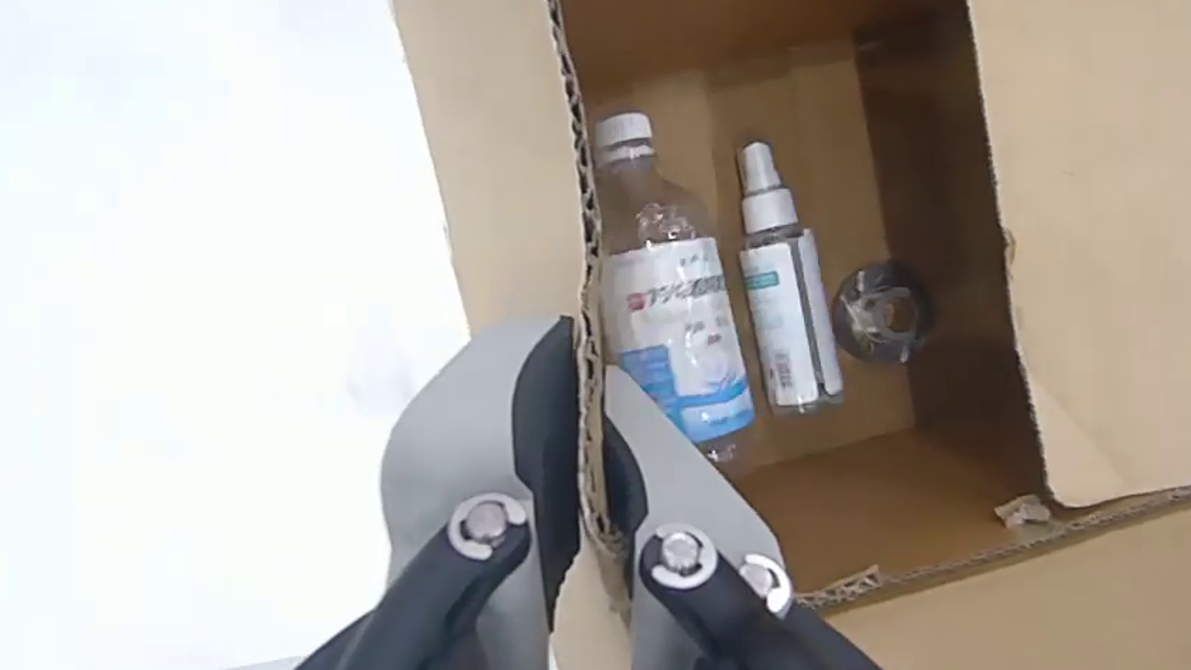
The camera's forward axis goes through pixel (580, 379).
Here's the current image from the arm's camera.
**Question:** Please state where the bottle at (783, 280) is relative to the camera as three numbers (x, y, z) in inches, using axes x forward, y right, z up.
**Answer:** 13.5, 3.8, 2.0

